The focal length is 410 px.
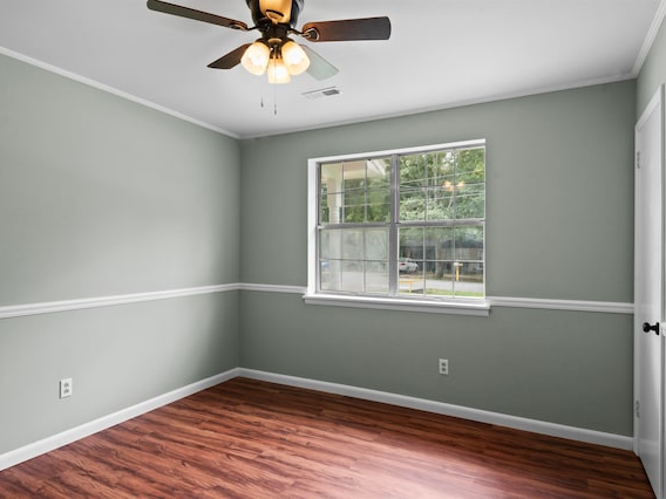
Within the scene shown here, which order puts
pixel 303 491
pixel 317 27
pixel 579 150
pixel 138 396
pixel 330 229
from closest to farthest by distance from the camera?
pixel 317 27, pixel 303 491, pixel 579 150, pixel 138 396, pixel 330 229

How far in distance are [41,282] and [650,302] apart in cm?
381

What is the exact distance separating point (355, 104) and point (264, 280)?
2002 millimetres

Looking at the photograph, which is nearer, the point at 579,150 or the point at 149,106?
the point at 579,150

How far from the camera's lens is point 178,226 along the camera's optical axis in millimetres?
3784

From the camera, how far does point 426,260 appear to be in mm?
3640

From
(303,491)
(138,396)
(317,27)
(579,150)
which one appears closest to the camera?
(317,27)

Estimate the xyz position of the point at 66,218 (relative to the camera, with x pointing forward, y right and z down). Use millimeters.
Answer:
(2925, -1855, -217)

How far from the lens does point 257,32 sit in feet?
7.52

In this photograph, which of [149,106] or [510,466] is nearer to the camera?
[510,466]

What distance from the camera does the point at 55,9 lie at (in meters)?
2.14

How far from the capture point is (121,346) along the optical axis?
3299mm

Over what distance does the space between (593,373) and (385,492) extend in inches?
67.0

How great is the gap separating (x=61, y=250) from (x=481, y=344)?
10.4 ft

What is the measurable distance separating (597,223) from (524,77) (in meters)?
1.13

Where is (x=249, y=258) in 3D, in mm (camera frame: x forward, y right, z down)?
(4439, -893, 94)

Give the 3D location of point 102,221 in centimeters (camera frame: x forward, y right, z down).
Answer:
(316, -173, -21)

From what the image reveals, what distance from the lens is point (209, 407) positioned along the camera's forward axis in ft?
11.8

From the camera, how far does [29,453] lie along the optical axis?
2699 millimetres

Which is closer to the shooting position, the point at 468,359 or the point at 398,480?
the point at 398,480

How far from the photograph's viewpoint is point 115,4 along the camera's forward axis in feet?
6.80

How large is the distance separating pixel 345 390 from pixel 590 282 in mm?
2242

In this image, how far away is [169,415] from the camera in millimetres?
3413
